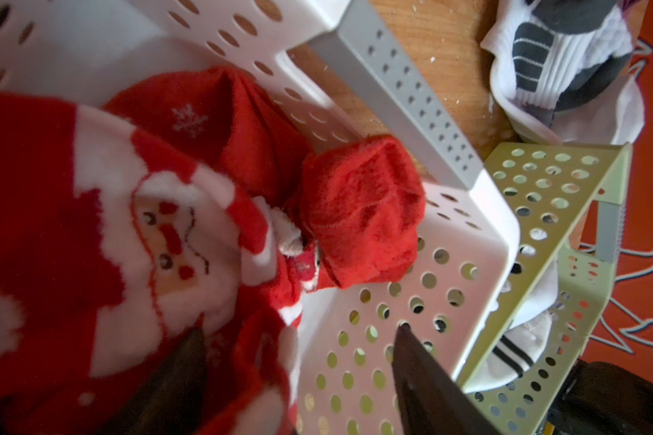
The white basket located at (x=102, y=1) sits on which side of the fingers, left or right? -> left
Up-down offset from the TCP line to the white basket located at (x=102, y=1), per the wrist camera? Give it in cm. -> up 9.8 cm
Still short of the white basket located at (x=102, y=1) after the jaws advance 11 cm straight ahead? True or false? -> false
